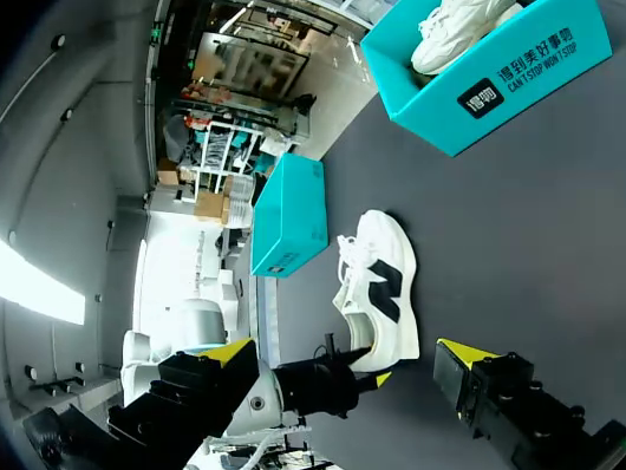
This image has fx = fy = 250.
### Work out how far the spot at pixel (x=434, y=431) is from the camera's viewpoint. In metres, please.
About 0.275 m.

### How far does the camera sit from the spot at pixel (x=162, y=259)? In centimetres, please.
About 421.6 cm.

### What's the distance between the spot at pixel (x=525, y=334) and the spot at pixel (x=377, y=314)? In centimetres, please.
About 21.9 cm.

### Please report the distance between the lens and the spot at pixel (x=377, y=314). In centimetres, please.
About 35.2 cm.

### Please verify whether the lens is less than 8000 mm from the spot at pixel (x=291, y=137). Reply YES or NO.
YES.

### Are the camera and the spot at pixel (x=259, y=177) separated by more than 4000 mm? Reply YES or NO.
NO.

